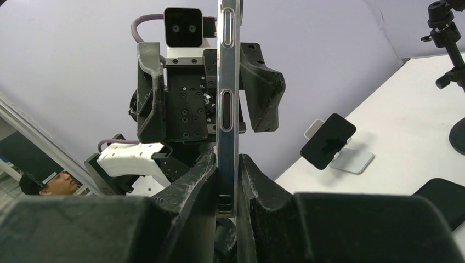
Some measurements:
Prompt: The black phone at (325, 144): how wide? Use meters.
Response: 0.070 meters

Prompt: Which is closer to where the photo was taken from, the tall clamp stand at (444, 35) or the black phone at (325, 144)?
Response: the tall clamp stand

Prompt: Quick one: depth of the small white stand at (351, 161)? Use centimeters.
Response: 58.2 centimeters

